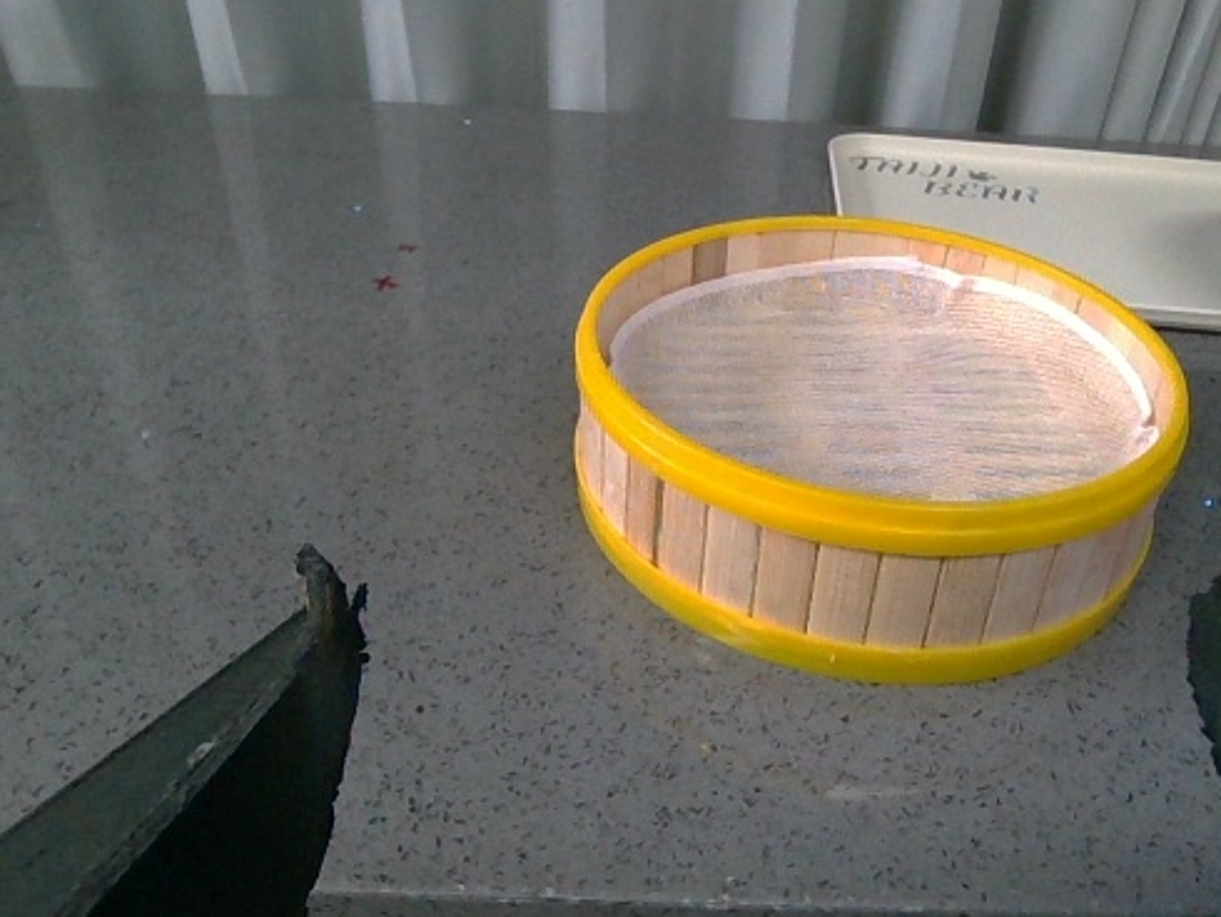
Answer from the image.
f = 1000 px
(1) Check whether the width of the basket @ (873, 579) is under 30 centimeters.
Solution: yes
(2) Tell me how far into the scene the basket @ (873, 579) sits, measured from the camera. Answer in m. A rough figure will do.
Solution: 0.28 meters
